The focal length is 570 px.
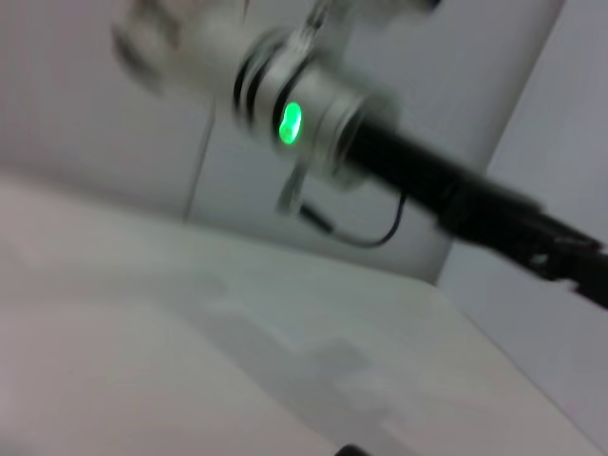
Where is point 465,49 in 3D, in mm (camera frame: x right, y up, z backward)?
(182, 212, -680)

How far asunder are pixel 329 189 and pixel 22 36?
1.210 feet

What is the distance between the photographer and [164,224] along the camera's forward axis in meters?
0.664

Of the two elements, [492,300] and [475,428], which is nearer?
[475,428]

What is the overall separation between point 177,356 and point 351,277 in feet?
1.039

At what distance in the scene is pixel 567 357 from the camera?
583mm

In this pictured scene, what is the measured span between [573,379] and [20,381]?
1.612 feet

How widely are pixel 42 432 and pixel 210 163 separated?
0.401 m

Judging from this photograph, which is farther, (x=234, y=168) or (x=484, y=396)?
(x=234, y=168)

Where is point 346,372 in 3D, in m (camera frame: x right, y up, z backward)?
(0.031, -0.124, -0.500)

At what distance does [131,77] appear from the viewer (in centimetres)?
61.4

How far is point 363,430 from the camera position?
1.415ft

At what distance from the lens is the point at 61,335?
0.410m

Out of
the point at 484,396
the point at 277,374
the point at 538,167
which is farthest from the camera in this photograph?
the point at 538,167

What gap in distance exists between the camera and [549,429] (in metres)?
0.538

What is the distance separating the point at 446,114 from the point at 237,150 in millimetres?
261

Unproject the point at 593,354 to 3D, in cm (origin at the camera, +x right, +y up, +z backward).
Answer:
(27.2, -12.0, -55.8)

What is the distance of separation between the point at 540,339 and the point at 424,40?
357 millimetres

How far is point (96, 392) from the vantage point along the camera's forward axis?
369mm

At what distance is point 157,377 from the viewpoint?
0.405 metres

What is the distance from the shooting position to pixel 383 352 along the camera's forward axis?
0.559m

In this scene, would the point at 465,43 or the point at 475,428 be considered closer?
the point at 475,428

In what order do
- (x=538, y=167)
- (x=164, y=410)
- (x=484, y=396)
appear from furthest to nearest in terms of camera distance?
(x=538, y=167) → (x=484, y=396) → (x=164, y=410)
